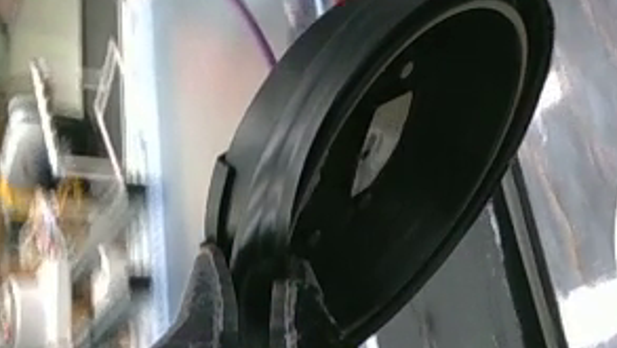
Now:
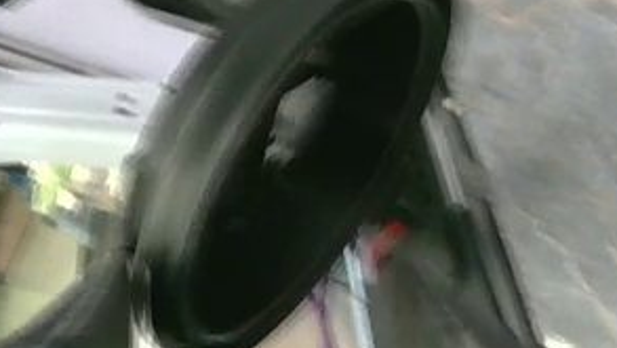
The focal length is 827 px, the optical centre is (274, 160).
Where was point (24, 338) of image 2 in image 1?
on the gripper
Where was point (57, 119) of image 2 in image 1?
out of view
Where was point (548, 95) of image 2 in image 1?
out of view
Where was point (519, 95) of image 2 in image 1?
out of view
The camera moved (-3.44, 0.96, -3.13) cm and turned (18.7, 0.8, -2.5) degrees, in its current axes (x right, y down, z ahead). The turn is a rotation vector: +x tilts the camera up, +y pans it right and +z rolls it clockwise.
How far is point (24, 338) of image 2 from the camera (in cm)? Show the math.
Match in image 1: it moves with the camera, so can't triangulate
Depth by eye ~ 10.5 cm
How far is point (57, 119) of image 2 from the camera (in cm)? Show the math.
Match in image 1: out of view, so can't triangulate
Depth by eye ~ 51.4 cm
